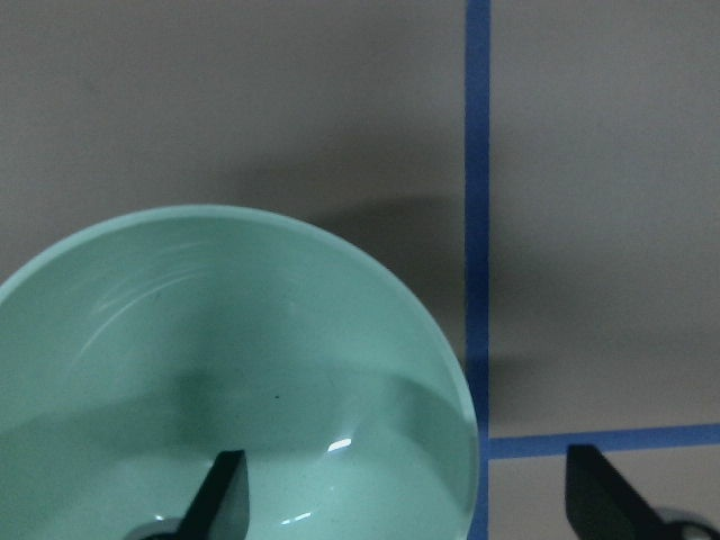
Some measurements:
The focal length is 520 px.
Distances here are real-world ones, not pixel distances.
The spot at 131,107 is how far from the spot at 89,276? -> 7.0 cm
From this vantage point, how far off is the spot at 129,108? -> 19.5 cm
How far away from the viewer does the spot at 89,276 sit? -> 16.4 cm
